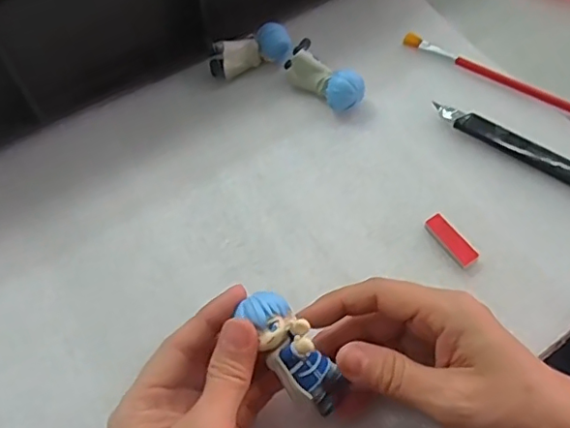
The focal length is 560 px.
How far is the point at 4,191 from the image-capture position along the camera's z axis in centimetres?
37.3

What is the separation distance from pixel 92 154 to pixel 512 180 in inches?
11.09

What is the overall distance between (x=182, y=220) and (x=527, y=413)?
224 mm

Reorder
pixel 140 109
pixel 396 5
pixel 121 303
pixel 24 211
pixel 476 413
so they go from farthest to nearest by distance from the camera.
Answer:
pixel 396 5 → pixel 140 109 → pixel 24 211 → pixel 121 303 → pixel 476 413

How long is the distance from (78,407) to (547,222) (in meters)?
0.29

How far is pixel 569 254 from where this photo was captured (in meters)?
0.33

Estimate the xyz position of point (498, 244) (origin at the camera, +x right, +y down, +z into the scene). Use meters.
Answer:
(0.129, 0.018, 0.332)

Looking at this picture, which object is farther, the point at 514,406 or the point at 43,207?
the point at 43,207

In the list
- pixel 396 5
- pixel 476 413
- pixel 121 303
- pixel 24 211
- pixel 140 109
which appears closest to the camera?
pixel 476 413

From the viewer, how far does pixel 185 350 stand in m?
0.26

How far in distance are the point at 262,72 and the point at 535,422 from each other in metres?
0.30

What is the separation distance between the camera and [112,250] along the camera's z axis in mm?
346

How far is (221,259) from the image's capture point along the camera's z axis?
34.0cm

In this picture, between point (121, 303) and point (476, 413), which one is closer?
point (476, 413)

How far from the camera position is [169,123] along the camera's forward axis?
40.0 centimetres

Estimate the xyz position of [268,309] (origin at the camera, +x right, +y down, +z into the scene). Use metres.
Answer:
(-0.007, 0.044, 0.256)

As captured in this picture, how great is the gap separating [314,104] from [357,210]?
3.77 inches

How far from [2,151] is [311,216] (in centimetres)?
22.2

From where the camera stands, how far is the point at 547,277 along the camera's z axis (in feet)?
1.05

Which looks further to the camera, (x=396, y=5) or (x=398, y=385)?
(x=396, y=5)

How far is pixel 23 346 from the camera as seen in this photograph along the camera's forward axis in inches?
12.23

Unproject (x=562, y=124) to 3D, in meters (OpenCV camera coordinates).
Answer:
(0.196, -0.063, 0.387)

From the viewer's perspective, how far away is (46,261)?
34.1 cm
